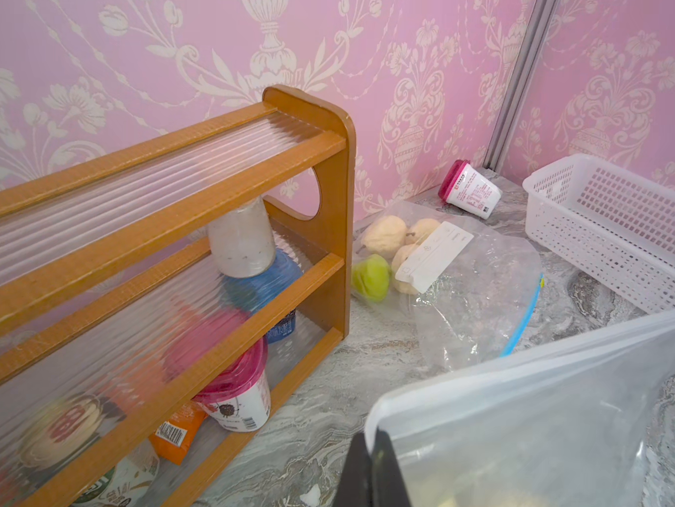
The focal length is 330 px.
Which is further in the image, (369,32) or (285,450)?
(369,32)

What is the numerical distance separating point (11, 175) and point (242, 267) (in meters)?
0.246

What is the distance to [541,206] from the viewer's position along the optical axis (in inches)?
22.65

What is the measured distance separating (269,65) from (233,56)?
0.155ft

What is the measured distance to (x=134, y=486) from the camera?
0.323m

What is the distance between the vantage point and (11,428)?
0.868 ft

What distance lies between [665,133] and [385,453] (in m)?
0.824

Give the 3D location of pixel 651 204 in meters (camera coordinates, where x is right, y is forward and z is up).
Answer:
(0.631, 0.607, 0.093)

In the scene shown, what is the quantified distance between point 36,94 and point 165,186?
223 millimetres

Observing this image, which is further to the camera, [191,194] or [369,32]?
[369,32]

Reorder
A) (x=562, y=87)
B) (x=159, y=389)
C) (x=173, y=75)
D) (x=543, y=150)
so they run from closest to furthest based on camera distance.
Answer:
(x=159, y=389)
(x=173, y=75)
(x=562, y=87)
(x=543, y=150)

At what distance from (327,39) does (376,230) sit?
0.274 meters

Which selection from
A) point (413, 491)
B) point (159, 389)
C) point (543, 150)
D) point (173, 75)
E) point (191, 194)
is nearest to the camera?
point (413, 491)

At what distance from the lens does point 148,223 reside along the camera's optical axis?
0.203 m

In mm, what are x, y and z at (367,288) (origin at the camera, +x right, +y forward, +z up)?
(46, 494, -49)

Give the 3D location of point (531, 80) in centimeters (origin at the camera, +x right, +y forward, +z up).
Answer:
(45.5, 73.9, 37.8)

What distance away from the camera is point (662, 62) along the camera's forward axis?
1.784 ft

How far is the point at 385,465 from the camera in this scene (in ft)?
0.253

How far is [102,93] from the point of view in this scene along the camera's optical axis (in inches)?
14.68

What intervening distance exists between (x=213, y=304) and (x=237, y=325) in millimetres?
37

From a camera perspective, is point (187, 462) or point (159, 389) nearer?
point (159, 389)

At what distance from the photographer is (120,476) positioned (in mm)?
306

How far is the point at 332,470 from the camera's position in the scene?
0.371 m
